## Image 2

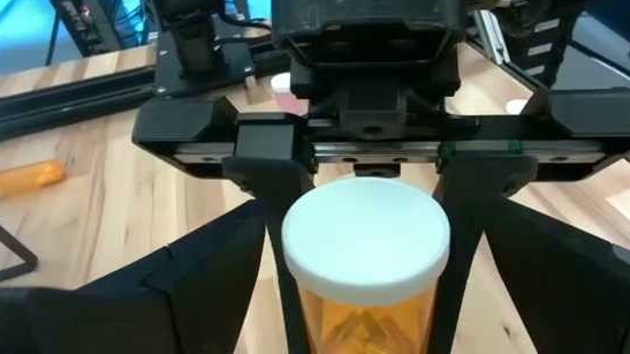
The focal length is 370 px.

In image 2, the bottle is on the left.
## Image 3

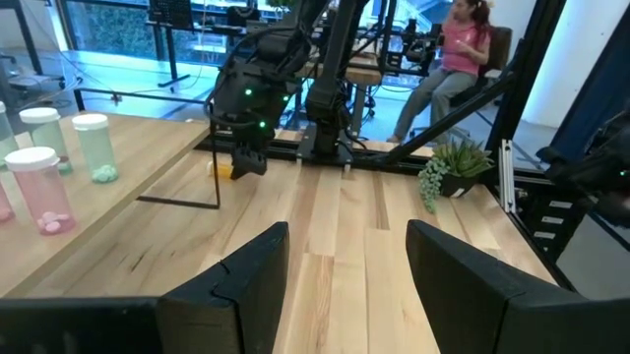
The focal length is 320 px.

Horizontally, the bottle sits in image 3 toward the left.
